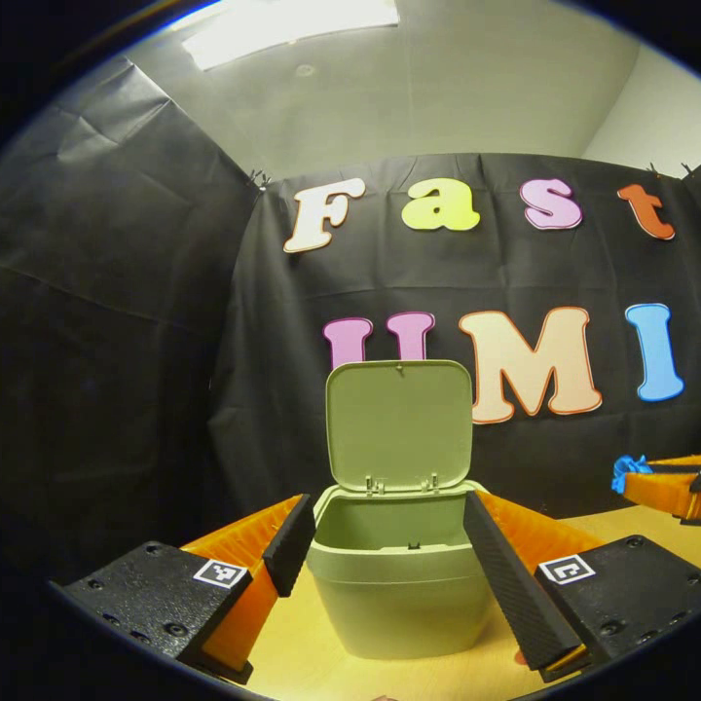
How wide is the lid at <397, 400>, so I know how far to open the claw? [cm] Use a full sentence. The width across the lid at <397, 400> works out to 18.4 cm.
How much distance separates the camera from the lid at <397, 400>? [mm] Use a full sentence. Measured from the camera, the lid at <397, 400> is 378 mm away.
